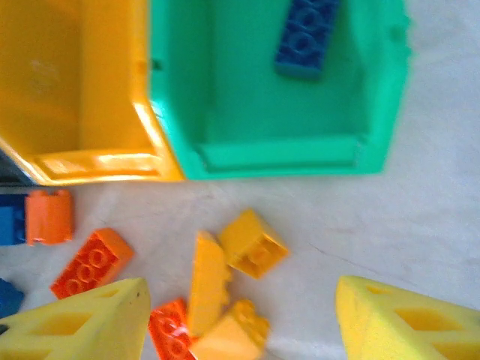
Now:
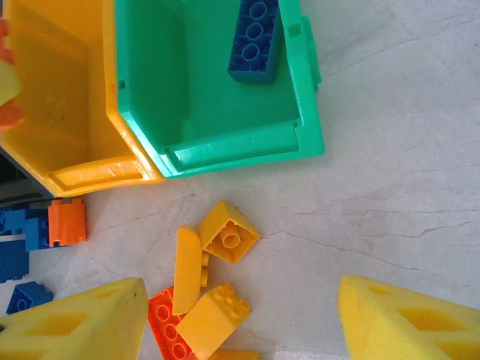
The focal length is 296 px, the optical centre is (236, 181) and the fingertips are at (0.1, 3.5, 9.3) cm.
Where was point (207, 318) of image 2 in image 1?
[230, 341]
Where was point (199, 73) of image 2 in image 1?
[228, 56]
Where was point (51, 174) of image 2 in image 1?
[37, 158]
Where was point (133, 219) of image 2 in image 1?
[132, 216]
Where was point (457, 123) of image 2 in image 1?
out of view
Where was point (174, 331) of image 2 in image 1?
[180, 347]
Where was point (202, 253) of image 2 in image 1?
[226, 268]
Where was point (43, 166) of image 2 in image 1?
[25, 147]
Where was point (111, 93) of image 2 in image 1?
[138, 73]
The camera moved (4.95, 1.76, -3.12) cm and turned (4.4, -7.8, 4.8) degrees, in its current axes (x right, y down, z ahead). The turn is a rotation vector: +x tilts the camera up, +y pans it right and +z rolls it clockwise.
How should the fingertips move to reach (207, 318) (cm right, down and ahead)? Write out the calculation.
In image 1: (230, 341)
Lens distortion: small
Corrected for the turn = (230, 341) rotated by (-4.4, 7.8, -4.8) degrees = (286, 372)
Parallax in x = 286 − 207 = 79 px
Pixels from centre = 286 − 236 = 50 px
Depth = (focal length × move right − pixels from centre × move ahead) / parallax = (296 × 4.95 − 50 × (-3.12)) / 79 = (1465.2 − (-156)) / 79 = 1621.2 / 79 = 20.5 cm
Right of the camera = (x − centre x) × depth / focal length = (207 − 236) × 20.5 / 296 = -2.0 cm
Down from the camera = (y − centre y) × depth / focal length = (318 − 181) × 20.5 / 296 = 9.5 cm
Offset = (right, down, depth) − fingertips = (-2.0, 9.5, 20.5) − (0.1, 3.5, 9.3) = (-2.1, 6.0, 11.2) cm
Between the fingers? no
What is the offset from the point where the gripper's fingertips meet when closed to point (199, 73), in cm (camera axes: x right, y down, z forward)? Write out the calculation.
In image 1: (228, 56)
Lens distortion: small
Corrected for the turn = (228, 56) rotated by (-4.4, 7.8, -4.8) degrees = (259, 81)
Parallax in x = 259 − 199 = 60 px
Pixels from centre = 259 − 236 = 23 px
Depth = (focal length × move right − pixels from centre × move ahead) / parallax = (296 × 4.95 − 23 × (-3.12)) / 60 = (1465.2 − (-71.76)) / 60 = 1536.96 / 60 = 25.6 cm
Right of the camera = (x − centre x) × depth / focal length = (199 − 236) × 25.6 / 296 = -3.2 cm
Down from the camera = (y − centre y) × depth / focal length = (73 − 181) × 25.6 / 296 = -9.3 cm
Offset = (right, down, depth) − fingertips = (-3.2, -9.3, 25.6) − (0.1, 3.5, 9.3) = (-3.3, -12.8, 16.3) cm
Between the fingers? no
